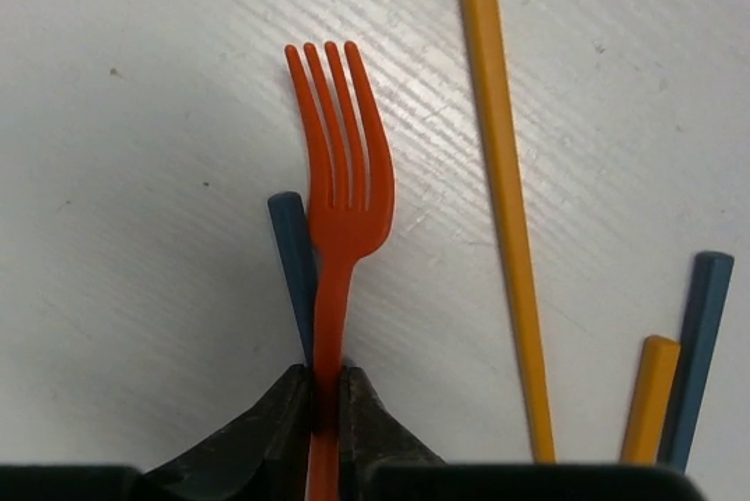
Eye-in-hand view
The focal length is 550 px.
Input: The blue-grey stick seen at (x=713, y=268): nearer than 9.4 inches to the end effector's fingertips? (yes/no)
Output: yes
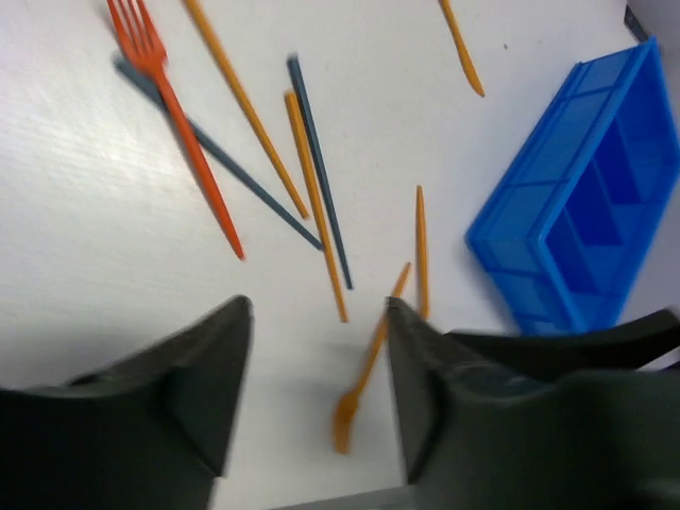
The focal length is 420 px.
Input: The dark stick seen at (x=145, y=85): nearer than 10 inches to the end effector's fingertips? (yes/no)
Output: yes
